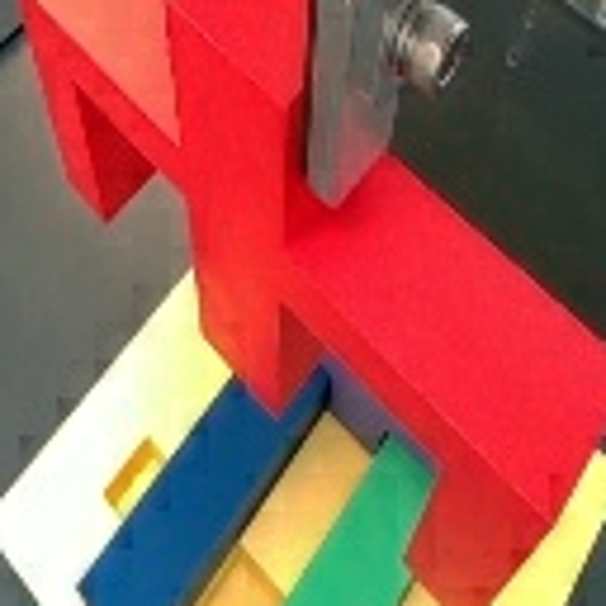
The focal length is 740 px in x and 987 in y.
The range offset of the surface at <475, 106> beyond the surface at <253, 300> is 9.6 in.
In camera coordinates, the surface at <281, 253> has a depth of 6.1 in.
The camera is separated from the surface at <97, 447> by 14.7 in.
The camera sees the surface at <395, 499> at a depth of 13.8 in.
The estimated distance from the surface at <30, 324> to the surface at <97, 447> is 4.5 in.
